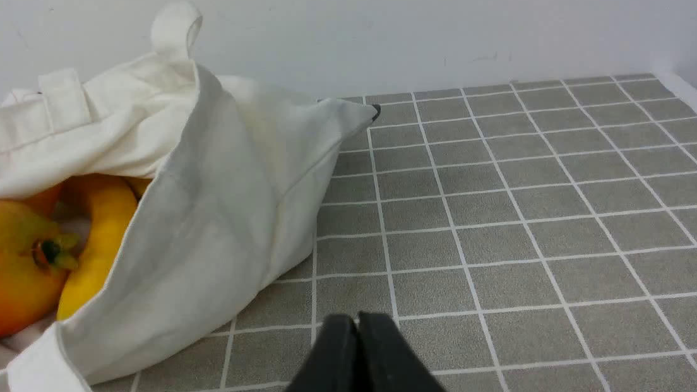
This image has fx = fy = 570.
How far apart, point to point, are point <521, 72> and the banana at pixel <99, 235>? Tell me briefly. About 44.2 cm, straight-line.
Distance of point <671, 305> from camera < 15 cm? no
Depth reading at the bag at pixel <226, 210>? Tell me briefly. Estimated at 30.5 cm.
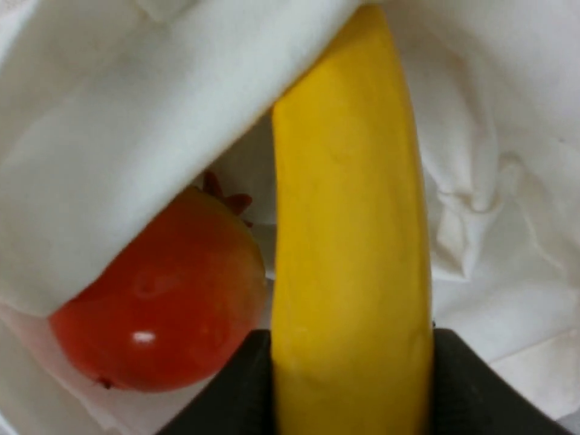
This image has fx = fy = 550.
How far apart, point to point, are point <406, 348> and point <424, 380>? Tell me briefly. About 0.8 cm, straight-line.
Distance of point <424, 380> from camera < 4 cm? no
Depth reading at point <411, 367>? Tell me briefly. Estimated at 8.7 cm.
